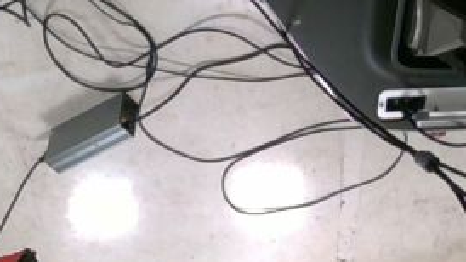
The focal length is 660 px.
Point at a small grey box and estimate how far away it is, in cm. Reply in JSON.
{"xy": [92, 131], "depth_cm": 135.1}
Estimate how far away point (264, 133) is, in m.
1.472
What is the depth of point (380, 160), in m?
1.545
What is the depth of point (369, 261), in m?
1.835
